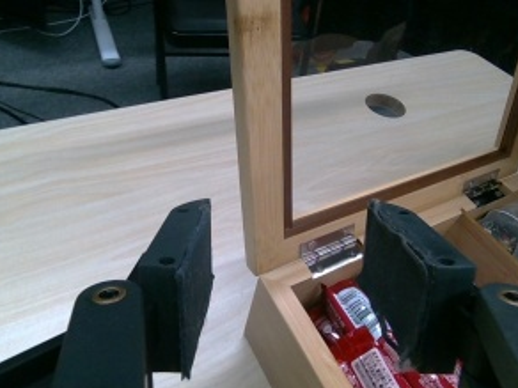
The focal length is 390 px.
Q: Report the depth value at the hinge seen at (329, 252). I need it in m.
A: Somewhere near 0.217 m.
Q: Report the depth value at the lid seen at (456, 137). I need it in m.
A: Somewhere near 0.249 m.
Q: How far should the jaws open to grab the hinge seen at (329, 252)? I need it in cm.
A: It's about 1.9 cm across.
